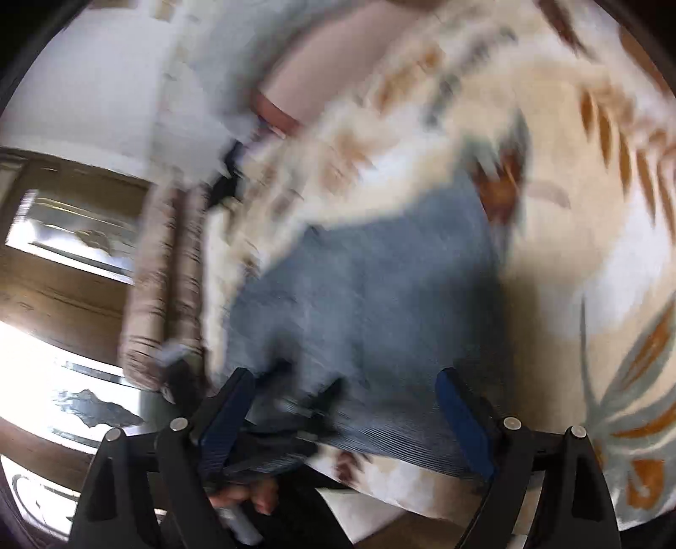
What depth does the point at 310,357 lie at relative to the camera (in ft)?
0.784

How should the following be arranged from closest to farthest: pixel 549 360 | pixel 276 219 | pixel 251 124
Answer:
pixel 549 360 → pixel 276 219 → pixel 251 124

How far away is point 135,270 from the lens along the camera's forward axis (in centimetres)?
58.7

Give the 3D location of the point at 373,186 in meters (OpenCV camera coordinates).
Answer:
(0.035, -0.123, 0.273)

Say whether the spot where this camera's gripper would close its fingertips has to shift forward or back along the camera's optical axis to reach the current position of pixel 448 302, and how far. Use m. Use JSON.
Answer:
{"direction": "forward", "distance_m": 0.028}

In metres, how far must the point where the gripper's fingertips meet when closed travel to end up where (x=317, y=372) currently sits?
0.102

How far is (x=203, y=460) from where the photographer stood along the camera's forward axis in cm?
6.1

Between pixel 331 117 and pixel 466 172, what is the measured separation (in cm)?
40.7

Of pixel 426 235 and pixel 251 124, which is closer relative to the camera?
pixel 426 235

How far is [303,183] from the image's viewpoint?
1.433 ft

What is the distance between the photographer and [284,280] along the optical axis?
0.322 m

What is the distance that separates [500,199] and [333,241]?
0.170 meters

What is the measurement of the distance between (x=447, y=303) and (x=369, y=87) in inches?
17.37

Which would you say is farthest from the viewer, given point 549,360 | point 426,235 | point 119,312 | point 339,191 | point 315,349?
point 119,312

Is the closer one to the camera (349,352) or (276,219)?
(349,352)

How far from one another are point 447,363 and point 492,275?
6.1 centimetres

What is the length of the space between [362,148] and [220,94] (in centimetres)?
54.7

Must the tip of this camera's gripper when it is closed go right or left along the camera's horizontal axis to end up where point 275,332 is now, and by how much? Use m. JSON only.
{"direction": "left", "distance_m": 0.080}

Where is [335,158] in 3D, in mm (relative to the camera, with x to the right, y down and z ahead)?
(-10, -216, 371)

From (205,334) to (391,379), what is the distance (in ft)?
1.894

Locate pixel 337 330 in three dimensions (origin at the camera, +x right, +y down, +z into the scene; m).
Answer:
(-0.004, 0.031, 0.224)

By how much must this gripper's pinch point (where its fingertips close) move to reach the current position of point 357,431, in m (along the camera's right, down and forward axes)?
(0.010, 0.061, 0.039)

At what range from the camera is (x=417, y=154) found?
0.229 m

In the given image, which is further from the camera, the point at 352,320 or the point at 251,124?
the point at 251,124

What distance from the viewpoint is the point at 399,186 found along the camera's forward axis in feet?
0.786

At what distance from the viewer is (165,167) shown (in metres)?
1.001

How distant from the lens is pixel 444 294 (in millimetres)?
160
